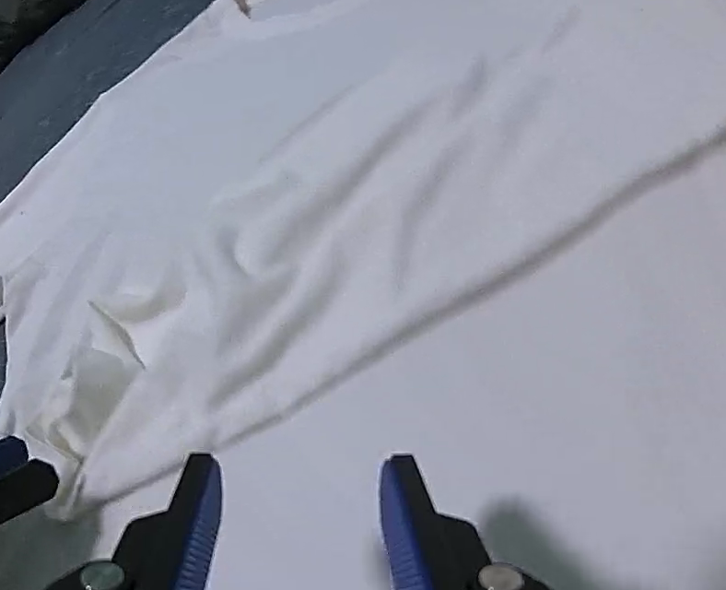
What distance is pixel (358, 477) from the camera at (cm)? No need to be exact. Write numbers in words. seventeen centimetres
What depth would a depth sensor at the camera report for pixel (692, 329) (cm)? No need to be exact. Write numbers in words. fifteen centimetres
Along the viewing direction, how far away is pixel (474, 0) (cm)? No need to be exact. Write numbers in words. twenty-eight centimetres
